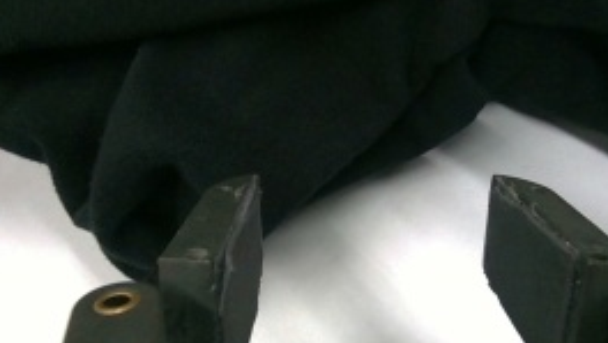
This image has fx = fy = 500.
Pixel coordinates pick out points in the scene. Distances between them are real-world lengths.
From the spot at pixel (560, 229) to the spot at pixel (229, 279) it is 5.0 cm.
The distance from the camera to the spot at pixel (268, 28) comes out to 13.1 cm.
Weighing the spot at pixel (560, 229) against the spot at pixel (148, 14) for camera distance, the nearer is the spot at pixel (560, 229).
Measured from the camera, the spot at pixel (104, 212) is 13.5 cm away.
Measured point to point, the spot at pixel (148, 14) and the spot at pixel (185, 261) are 8.2 cm apart.
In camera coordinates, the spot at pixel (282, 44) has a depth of 13.1 cm.
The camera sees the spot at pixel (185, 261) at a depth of 7.0 cm.
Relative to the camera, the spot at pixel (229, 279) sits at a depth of 7.3 cm.
